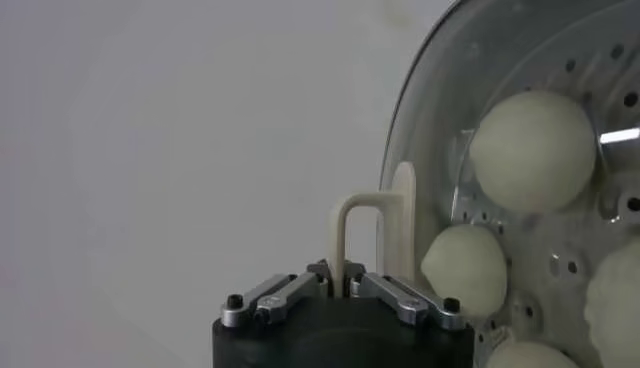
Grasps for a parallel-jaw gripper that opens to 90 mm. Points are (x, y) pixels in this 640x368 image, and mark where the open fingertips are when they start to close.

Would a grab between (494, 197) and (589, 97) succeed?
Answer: Yes

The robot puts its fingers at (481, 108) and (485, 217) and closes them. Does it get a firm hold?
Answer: No

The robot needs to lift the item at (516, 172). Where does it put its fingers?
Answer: [[530, 91], [533, 223]]

